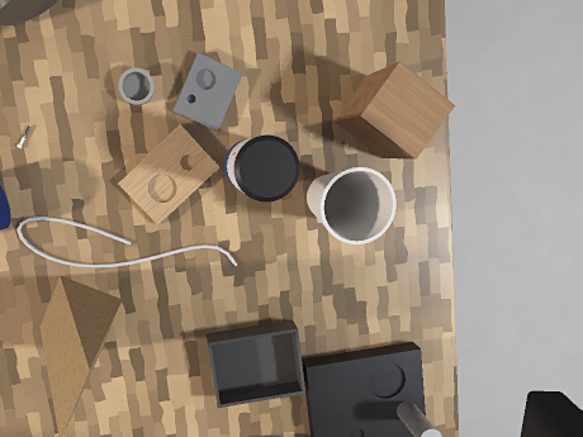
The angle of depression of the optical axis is 78 deg.
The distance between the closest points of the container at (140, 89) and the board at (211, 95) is 2.4 centimeters.
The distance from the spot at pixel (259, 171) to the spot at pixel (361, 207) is 15.1 centimeters.
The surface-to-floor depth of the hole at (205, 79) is 0.4 centimeters.
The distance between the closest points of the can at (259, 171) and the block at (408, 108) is 7.1 centimeters.
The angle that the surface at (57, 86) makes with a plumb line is 90 deg.
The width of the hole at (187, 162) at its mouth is 1.5 centimeters.
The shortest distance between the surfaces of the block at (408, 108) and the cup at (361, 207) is 3.3 centimeters.
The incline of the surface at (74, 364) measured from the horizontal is 70 deg.
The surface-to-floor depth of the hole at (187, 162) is 0.4 centimeters.
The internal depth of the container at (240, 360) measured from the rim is 2.7 centimeters.
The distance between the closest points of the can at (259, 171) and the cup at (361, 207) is 3.0 centimeters.
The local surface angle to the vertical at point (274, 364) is 90 deg.
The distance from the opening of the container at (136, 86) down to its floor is 1.2 centimeters.
